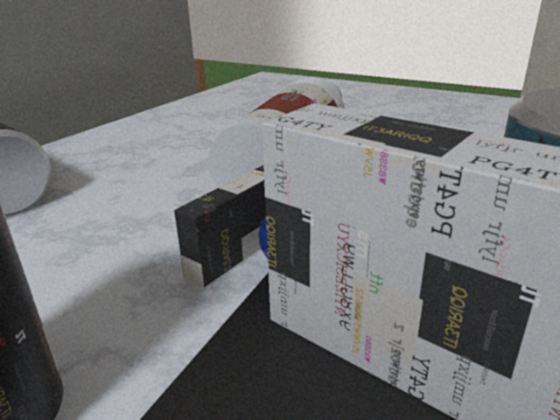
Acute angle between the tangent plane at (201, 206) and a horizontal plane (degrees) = 0
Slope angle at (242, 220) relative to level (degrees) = 90
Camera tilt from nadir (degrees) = 62
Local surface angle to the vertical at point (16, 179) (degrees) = 0
